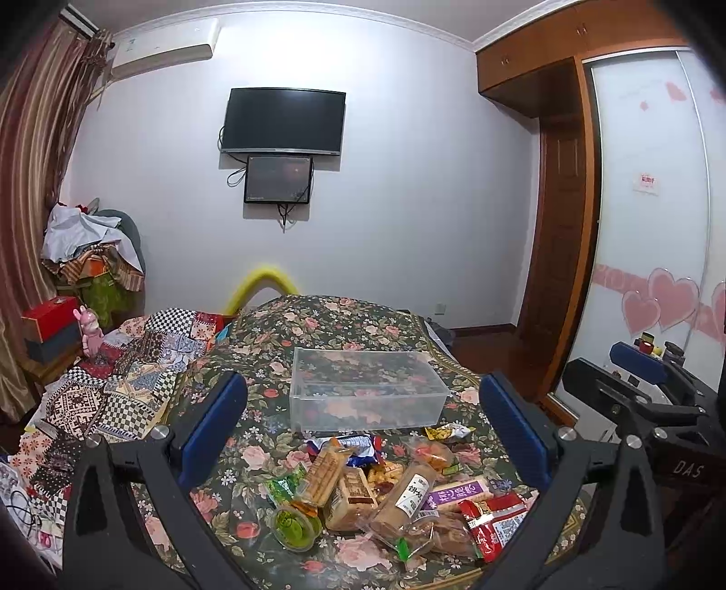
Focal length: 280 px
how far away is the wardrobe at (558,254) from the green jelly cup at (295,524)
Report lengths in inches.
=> ~90.4 in.
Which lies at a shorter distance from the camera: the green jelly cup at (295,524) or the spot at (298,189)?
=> The green jelly cup at (295,524).
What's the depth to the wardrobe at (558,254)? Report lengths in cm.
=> ~177.6 cm.
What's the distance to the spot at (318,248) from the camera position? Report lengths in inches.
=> ~67.5 in.
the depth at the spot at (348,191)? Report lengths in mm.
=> ~1653 mm.
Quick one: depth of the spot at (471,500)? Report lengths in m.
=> ~0.259 m.
